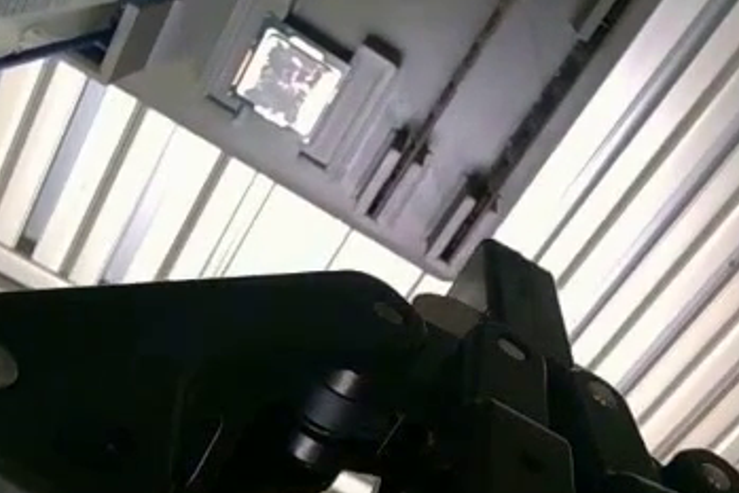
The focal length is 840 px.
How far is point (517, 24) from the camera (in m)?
0.326
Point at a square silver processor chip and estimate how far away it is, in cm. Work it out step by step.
Location: (289, 79)
Edges: (248, 56), (327, 105)
Span in the image = sqrt((327 - 248)^2 + (105 - 56)^2) = 93 px
Real span: about 3.5 cm
Depth = focal length * real span / span in the image = 840 * 3.5 / 93 = 31.6 cm
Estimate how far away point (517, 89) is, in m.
0.338
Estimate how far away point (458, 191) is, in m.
0.357
